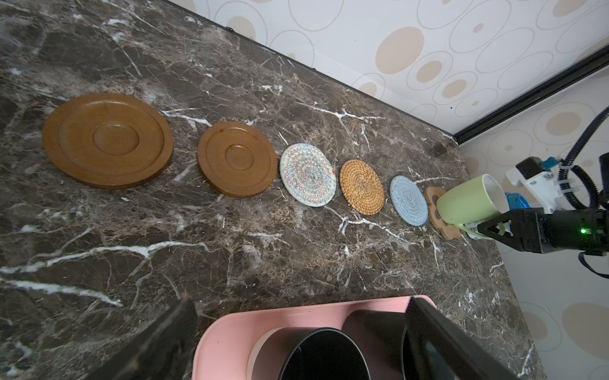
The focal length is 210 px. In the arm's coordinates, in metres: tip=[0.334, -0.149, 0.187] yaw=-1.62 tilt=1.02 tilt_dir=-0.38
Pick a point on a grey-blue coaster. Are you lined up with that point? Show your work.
Grey-blue coaster: pixel (409, 202)
Going straight down, the gripper lands at: (223, 310)
Gap right in the picture ≈ 0.348 m
Gap up in the picture ≈ 0.187 m
Picture right, in the arm's axes = (cos(yaw), sin(yaw)) = (cos(-1.62), sin(-1.62)) = (-0.049, -0.999)
Picture up, in the arm's axes = (-sin(yaw), cos(yaw)) = (0.999, -0.049)
Move = gap right · picture right + gap up · picture up = 0.348 · (-0.049, -0.999) + 0.187 · (0.999, -0.049) = (0.170, -0.357) m
New position = tip + move = (0.334, -0.149) + (0.170, -0.357) = (0.504, -0.506) m
Length of the move = √(0.170² + (-0.357)²) = 0.395 m
Lined up (within 0.02 m)? 0.395 ≥ 0.02, so no
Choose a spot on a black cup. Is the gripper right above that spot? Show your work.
Black cup: pixel (320, 347)
Going straight down, the gripper lands at: (223, 310)
Gap right in the picture ≈ 0.089 m
Gap up in the picture ≈ -0.031 m
Picture right, in the arm's axes = (cos(yaw), sin(yaw)) = (cos(-1.62), sin(-1.62)) = (-0.049, -0.999)
Picture up, in the arm's axes = (-sin(yaw), cos(yaw)) = (0.999, -0.049)
Move = gap right · picture right + gap up · picture up = 0.089 · (-0.049, -0.999) + (-0.031) · (0.999, -0.049) = (-0.035, -0.087) m
New position = tip + move = (0.334, -0.149) + (-0.035, -0.087) = (0.299, -0.236) m
Length of the move = √((-0.035)² + (-0.087)²) = 0.094 m
Lined up (within 0.02 m)? 0.094 ≥ 0.02, so no
